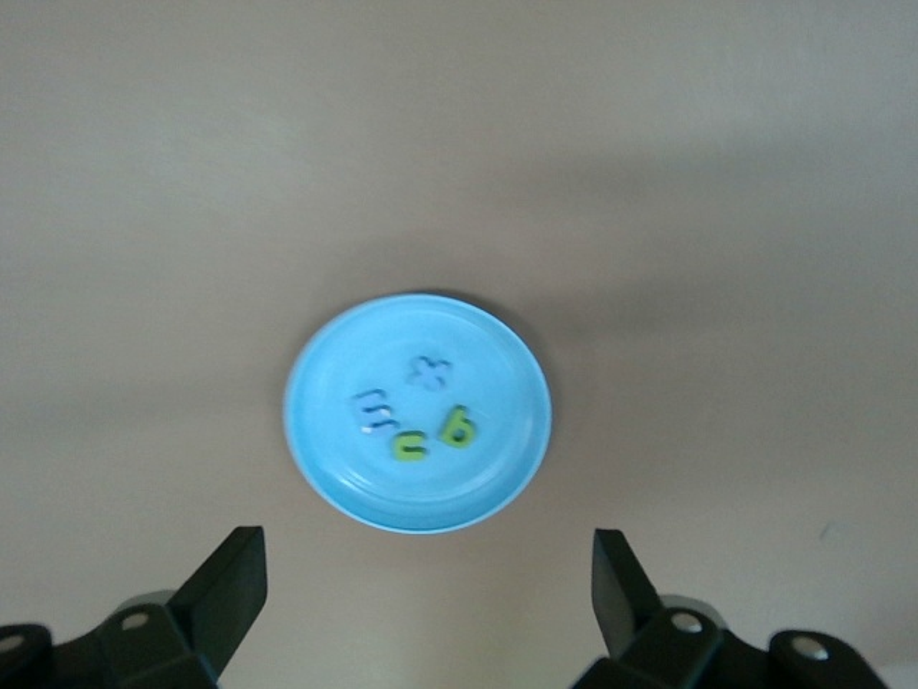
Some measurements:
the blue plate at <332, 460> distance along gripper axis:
0.280 m
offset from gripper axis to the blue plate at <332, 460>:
Left 0.096 m, down 0.050 m
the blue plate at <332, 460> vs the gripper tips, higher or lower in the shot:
Higher
